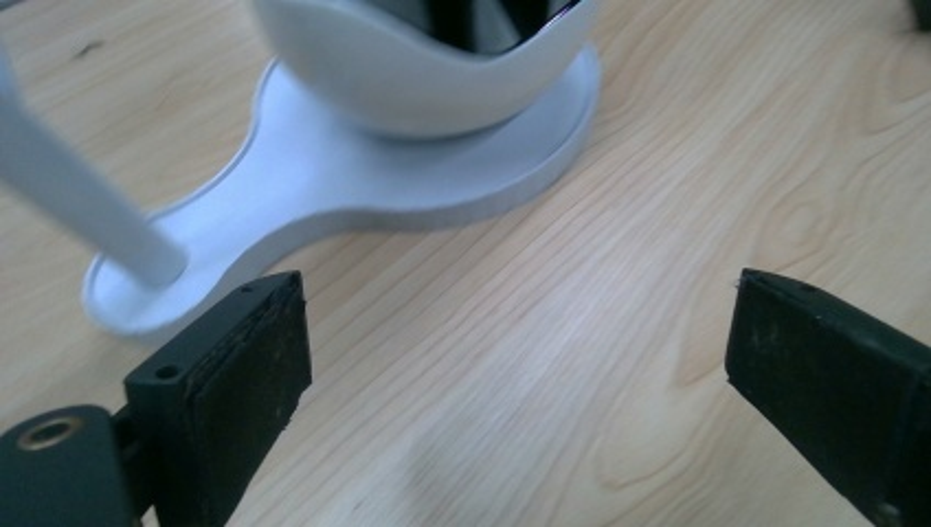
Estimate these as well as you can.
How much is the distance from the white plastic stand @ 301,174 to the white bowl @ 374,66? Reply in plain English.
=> Straight-line distance, the white plastic stand @ 301,174 to the white bowl @ 374,66: 7.5 cm.
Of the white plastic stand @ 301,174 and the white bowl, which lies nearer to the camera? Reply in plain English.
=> For the white plastic stand @ 301,174 versus the white bowl, closer to the camera is the white bowl.
